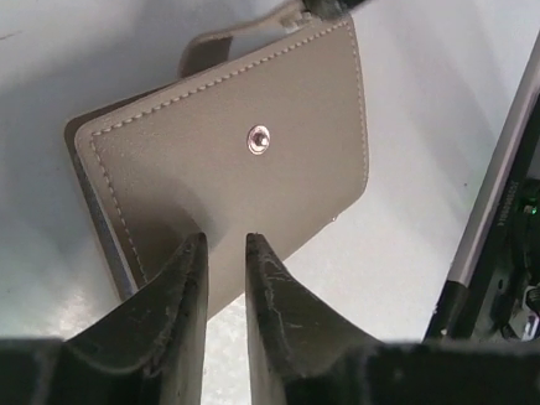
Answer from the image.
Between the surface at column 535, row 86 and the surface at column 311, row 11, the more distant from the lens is the surface at column 535, row 86.
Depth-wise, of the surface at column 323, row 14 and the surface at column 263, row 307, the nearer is the surface at column 263, row 307.
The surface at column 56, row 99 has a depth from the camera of 0.14 m.
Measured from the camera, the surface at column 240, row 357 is 0.20 m away.
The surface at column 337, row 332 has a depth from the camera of 0.08 m.
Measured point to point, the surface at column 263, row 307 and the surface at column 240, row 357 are 0.12 m apart.
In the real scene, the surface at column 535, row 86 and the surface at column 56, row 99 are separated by 0.34 m, point to point.
